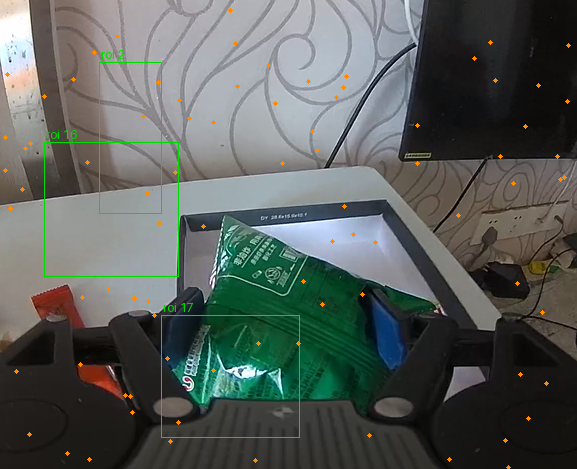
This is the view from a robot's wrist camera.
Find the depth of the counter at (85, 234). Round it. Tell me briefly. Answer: The counter at (85, 234) is at a depth of 12 in.
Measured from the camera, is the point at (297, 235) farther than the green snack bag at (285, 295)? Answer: Yes.
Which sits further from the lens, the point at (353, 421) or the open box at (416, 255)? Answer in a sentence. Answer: Ranking the open box at (416, 255) and the point at (353, 421) by depth, the farther comes out as the open box at (416, 255).
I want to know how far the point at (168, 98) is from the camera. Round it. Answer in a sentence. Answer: The range from the camera to the point at (168, 98) is 17 in.
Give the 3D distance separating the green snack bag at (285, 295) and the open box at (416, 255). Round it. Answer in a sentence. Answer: The green snack bag at (285, 295) and the open box at (416, 255) are 7 in apart.
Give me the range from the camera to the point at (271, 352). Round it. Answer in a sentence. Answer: The point at (271, 352) appears at a camera distance of 4 in.
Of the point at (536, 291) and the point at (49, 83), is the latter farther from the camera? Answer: No.
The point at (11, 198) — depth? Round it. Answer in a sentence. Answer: The range from the camera to the point at (11, 198) is 16 in.
